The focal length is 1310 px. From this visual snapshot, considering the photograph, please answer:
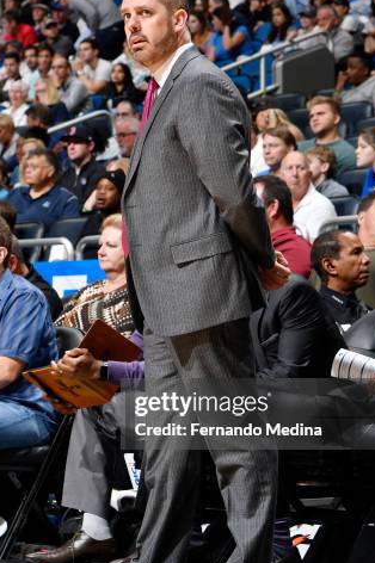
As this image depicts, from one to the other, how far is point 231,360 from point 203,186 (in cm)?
49

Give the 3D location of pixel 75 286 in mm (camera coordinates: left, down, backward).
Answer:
(621, 30, -7249)

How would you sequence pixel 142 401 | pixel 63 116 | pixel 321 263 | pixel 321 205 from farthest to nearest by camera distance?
pixel 63 116
pixel 321 205
pixel 321 263
pixel 142 401

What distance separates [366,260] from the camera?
531 centimetres

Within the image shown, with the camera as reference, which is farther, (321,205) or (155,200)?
(321,205)

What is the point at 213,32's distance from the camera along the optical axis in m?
13.7

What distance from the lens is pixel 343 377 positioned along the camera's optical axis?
13.8ft

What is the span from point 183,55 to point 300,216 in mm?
3478

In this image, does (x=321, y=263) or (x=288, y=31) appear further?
(x=288, y=31)

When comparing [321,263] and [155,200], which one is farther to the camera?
[321,263]

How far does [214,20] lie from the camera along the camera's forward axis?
536 inches

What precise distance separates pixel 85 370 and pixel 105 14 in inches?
466

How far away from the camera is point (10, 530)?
489cm

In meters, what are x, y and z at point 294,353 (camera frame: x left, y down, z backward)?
(-0.36, 0.24, -4.38)

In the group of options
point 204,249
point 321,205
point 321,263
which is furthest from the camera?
point 321,205

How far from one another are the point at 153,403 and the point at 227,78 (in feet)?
3.08

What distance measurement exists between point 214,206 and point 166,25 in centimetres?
55

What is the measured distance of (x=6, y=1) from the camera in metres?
17.2

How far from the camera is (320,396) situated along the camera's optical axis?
4352 millimetres

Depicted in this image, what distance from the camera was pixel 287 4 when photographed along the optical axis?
1382 centimetres

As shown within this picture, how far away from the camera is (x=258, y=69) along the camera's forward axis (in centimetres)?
1361

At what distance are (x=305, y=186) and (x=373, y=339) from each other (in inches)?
115

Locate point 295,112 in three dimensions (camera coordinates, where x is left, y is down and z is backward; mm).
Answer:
(-910, -1422, -11004)
